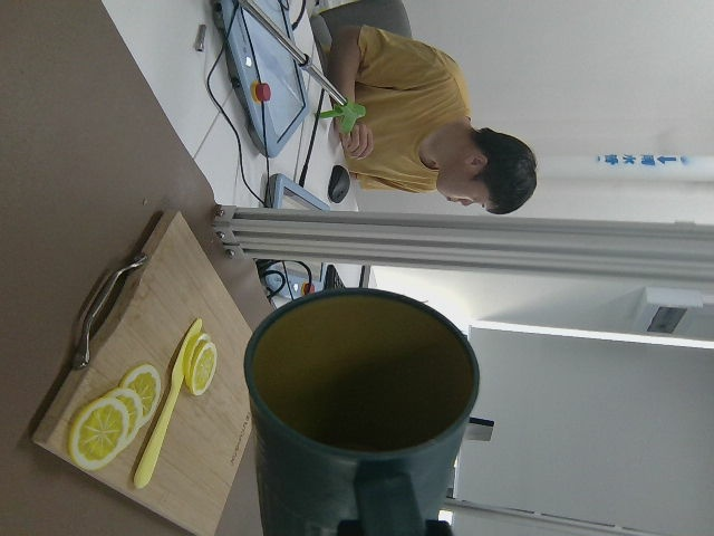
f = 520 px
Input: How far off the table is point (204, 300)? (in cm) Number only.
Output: 1.5
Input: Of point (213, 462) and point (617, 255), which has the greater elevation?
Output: point (617, 255)
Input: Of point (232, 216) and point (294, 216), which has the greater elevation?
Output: point (294, 216)
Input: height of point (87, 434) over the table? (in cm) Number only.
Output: 2.2
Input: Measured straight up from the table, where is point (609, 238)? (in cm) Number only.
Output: 43.2
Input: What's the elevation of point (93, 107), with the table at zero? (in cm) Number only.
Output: 0.0
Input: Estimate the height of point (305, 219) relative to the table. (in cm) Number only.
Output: 11.7
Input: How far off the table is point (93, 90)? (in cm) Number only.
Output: 0.0
